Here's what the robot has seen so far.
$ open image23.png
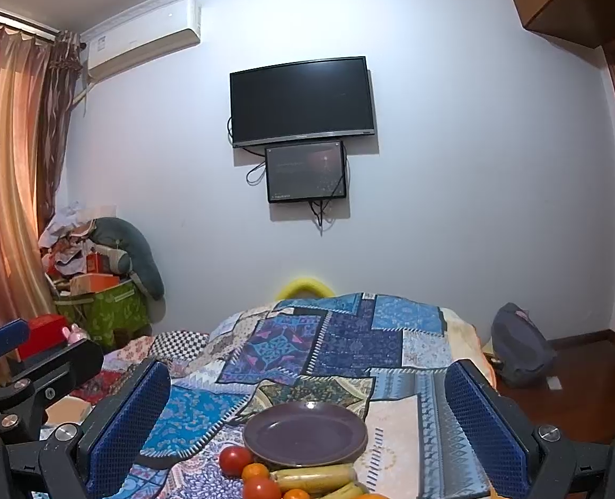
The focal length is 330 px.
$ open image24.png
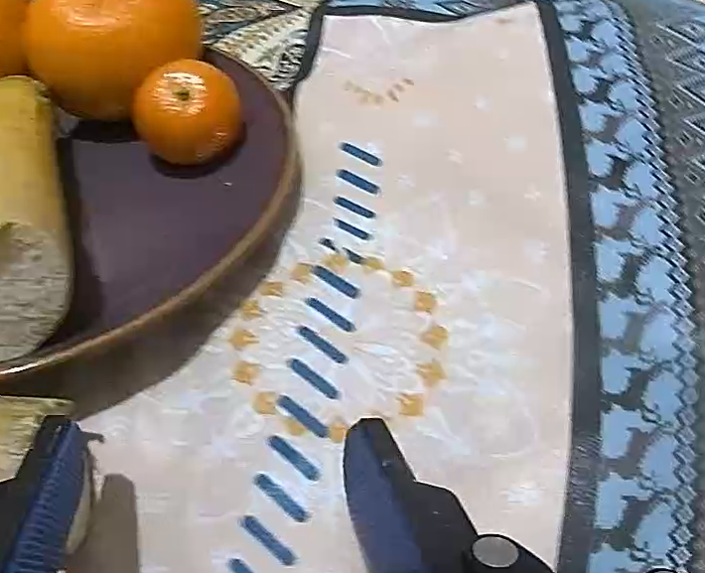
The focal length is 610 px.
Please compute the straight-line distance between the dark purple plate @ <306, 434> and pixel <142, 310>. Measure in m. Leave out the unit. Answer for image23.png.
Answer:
1.62
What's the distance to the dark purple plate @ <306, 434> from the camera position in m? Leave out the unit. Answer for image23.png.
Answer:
0.47
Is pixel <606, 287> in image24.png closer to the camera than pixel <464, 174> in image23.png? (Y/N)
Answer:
Y
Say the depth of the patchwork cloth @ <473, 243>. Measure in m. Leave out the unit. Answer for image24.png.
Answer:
0.17
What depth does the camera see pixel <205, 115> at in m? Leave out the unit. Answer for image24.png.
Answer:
0.18
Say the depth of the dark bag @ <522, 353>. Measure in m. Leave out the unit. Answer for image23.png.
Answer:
1.34
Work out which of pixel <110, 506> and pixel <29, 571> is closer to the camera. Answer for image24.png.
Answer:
pixel <29, 571>
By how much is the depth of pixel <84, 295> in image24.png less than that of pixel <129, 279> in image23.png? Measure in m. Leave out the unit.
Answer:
1.54
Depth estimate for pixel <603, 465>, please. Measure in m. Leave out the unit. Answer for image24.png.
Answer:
0.13
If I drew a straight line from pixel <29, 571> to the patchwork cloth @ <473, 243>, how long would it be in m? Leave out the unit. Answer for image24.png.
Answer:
0.13
